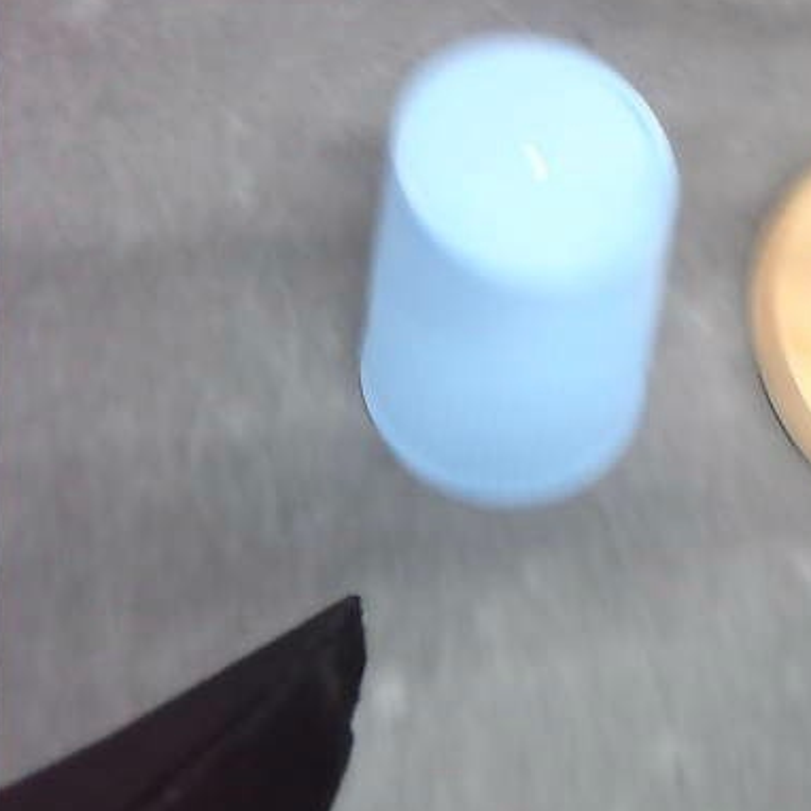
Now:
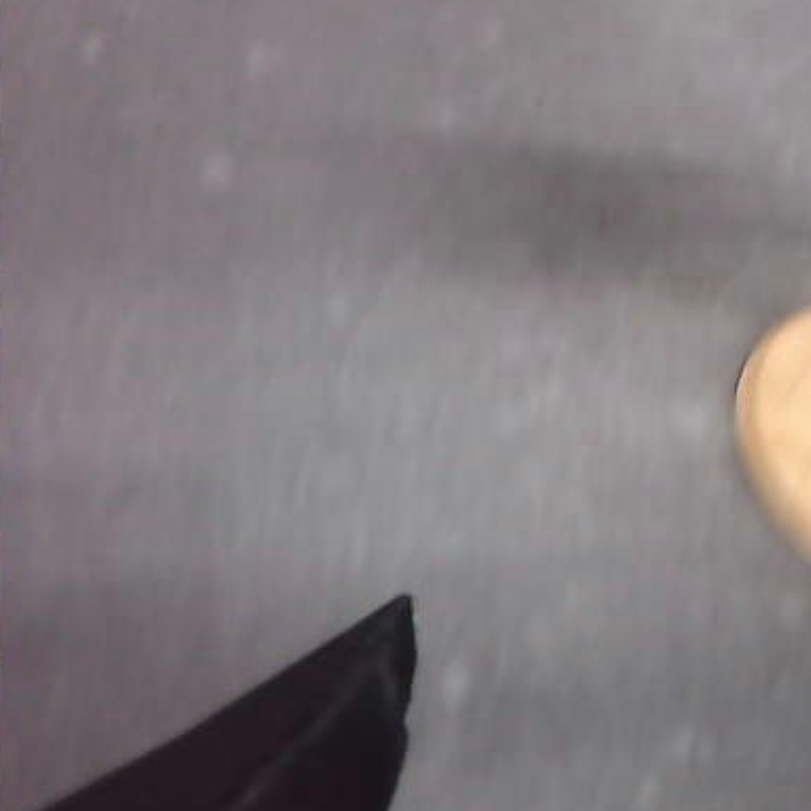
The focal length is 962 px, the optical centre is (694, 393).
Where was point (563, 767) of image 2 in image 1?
[516, 791]
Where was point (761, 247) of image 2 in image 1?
[792, 64]
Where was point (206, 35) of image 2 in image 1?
out of view
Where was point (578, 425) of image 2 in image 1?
hidden
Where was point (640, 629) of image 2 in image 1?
[616, 607]
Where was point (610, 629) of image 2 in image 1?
[578, 609]
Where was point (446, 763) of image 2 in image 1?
[369, 796]
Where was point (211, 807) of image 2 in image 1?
on the gripper
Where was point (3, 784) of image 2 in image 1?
out of view
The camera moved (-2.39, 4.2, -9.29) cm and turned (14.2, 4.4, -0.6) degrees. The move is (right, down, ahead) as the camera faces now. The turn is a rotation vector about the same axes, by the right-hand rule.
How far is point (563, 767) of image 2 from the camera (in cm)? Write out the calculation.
In image 1: (516, 791)
Lens distortion: small
Corrected for the turn = (516, 791) rotated by (-14.2, -4.4, 0.6) degrees = (398, 1119)
Parallax in y = 1119 − 767 = 352 px
Pixels from centre = 1119 − 393 = 726 px
Depth = (focal length × move down − pixels from centre × move ahead) / parallax = (962 × 4.2 − 726 × (-9.29)) / 352 = (4040.4 − (-6744.54)) / 352 = 10784.94 / 352 = 30.6 cm
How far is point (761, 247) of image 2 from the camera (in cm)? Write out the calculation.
In image 1: (792, 64)
Lens distortion: small
Corrected for the turn = (792, 64) rotated by (-14.2, -4.4, 0.6) degrees = (716, 316)
Parallax in y = 316 − 247 = 69 px
Pixels from centre = 316 − 393 = -77 px
Depth = (focal length × move down − pixels from centre × move ahead) / parallax = (962 × 4.2 − (-77) × (-9.29)) / 69 = (4040.4 − 715.33) / 69 = 3325.07 / 69 = 48.2 cm
